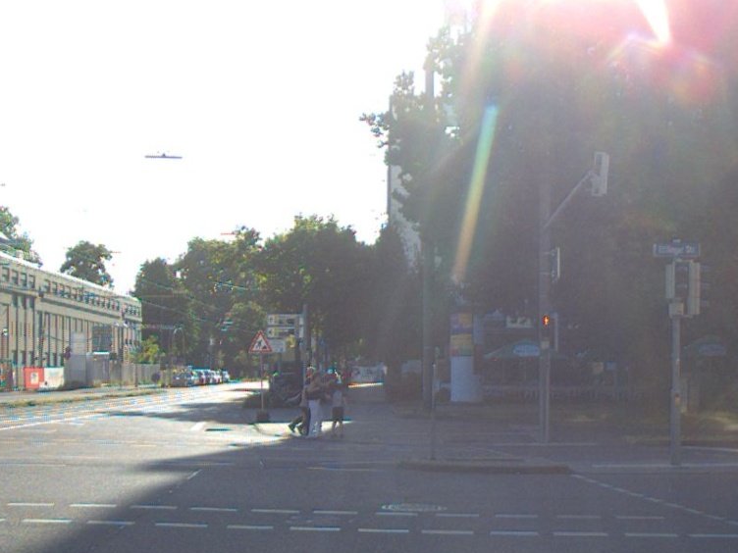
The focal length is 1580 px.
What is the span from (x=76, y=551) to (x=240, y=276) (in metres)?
65.7

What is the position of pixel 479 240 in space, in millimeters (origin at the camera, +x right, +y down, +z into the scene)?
(3511, -1067, 50207)

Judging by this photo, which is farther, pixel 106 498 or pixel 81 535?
pixel 106 498

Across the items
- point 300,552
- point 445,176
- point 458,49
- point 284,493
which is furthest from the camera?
point 458,49

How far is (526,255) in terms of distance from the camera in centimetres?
4710

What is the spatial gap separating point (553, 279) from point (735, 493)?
21.6 metres

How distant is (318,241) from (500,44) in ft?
89.3

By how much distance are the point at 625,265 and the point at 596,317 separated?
9.62 feet

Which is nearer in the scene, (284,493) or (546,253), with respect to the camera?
(284,493)

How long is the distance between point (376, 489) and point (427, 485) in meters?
1.09

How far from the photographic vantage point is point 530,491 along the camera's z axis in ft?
68.5

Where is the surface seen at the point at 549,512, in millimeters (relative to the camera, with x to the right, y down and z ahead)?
(2105, 2621, 18311)

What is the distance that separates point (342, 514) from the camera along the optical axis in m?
17.8

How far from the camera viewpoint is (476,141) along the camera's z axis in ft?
166

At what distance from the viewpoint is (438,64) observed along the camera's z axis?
52.3 metres

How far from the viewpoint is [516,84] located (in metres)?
47.1

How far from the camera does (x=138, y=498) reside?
752 inches

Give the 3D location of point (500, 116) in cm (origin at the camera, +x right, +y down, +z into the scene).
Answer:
(397, -461, 4795)

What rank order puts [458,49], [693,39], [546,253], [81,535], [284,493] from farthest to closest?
1. [458,49]
2. [693,39]
3. [546,253]
4. [284,493]
5. [81,535]

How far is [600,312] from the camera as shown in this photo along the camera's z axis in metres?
47.0

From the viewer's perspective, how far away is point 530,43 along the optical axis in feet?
159

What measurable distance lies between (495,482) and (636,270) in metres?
22.3

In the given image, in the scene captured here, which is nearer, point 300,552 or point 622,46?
point 300,552
